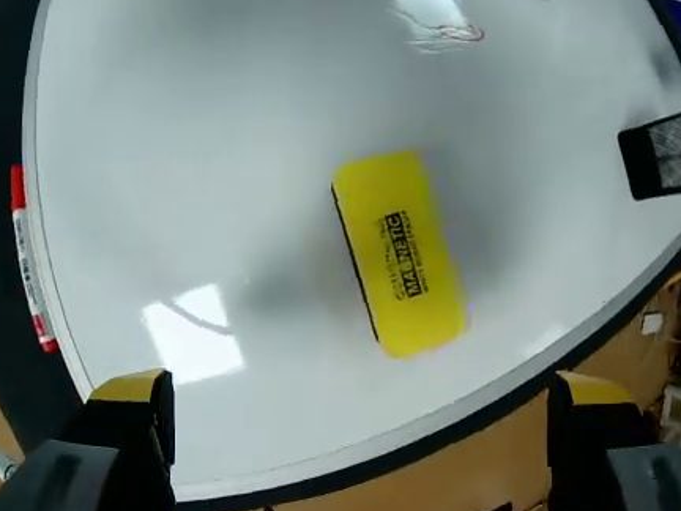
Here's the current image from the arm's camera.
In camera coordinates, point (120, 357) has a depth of 17.8 cm.
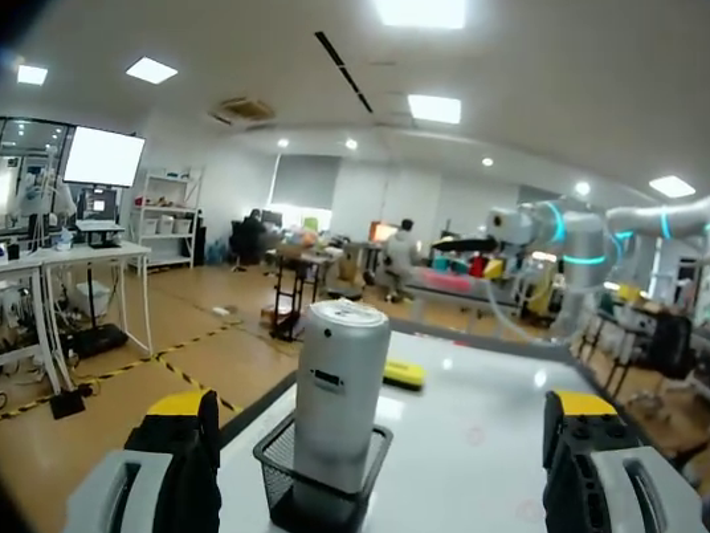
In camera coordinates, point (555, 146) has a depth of 275.9 cm.
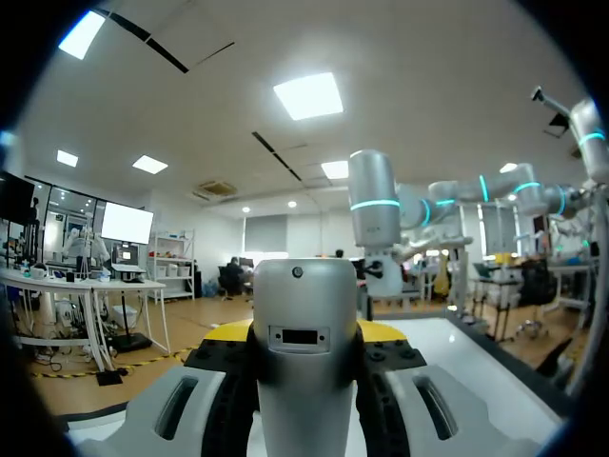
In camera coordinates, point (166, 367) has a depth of 115.4 cm.
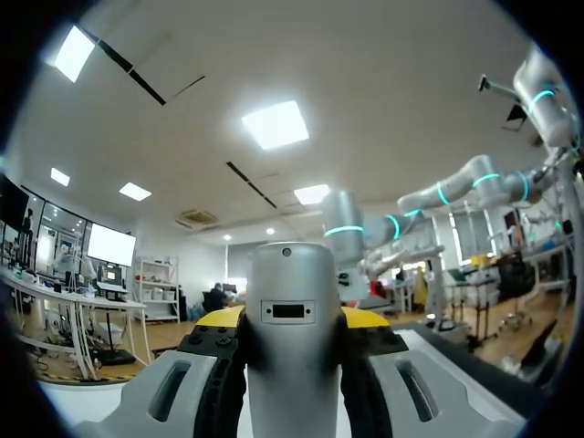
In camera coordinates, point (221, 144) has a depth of 215.8 cm.
